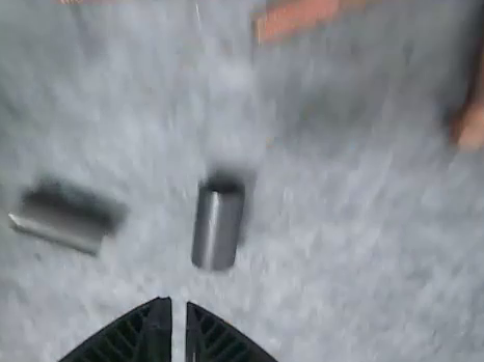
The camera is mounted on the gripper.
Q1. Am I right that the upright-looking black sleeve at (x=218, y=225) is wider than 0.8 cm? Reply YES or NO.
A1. YES

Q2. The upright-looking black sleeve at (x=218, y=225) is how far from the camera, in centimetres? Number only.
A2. 17.5

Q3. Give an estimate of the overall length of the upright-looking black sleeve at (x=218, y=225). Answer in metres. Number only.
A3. 0.040

